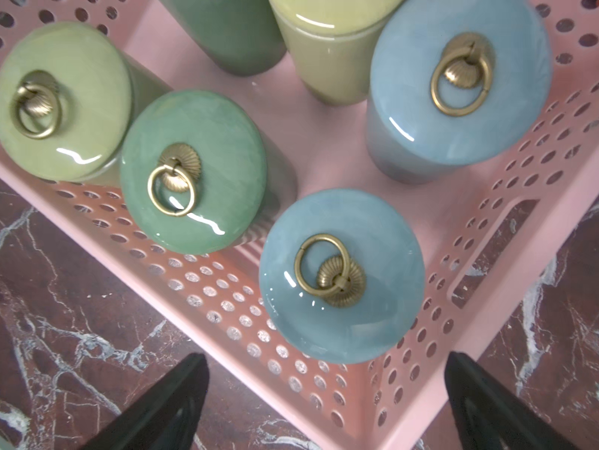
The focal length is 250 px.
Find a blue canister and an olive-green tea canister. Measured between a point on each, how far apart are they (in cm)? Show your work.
Blue canister: pixel (342, 261), depth ≈ 11.1 cm
Olive-green tea canister: pixel (73, 91), depth ≈ 12.4 cm
Gap in the image plane ≈ 15.2 cm
Depth gap = 12.4 − 11.1 = 1.3 cm
Distance = √(gap in the image plane² + depth gap²) = √(15.2² + 1.3²) = 15.3 cm
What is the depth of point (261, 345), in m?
0.153
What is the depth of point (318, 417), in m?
0.135
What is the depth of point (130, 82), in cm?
13.3
